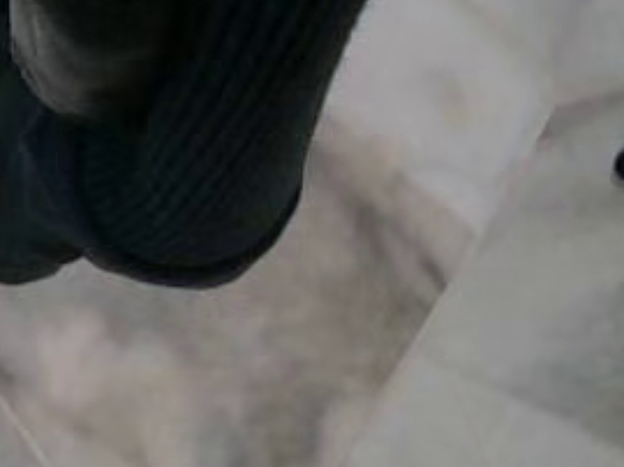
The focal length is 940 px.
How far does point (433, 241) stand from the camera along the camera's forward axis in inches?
26.64

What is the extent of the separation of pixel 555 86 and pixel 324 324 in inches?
8.97

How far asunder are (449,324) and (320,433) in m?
0.119

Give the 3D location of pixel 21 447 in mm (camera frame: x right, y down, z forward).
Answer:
(-204, 152, 648)

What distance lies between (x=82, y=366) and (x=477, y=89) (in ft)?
1.103

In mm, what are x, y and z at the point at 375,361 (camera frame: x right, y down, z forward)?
(43, 89, 683)

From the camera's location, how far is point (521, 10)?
662 mm

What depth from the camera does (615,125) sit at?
67.6cm

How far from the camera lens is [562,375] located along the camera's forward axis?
0.704 metres

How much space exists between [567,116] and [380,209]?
0.141 metres

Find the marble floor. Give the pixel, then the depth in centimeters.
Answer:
(169, 403), 66.5 centimeters

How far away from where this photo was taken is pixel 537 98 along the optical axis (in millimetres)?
669

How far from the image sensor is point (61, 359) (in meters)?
0.649

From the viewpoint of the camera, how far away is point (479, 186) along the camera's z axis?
2.212 feet

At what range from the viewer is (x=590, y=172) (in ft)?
2.228
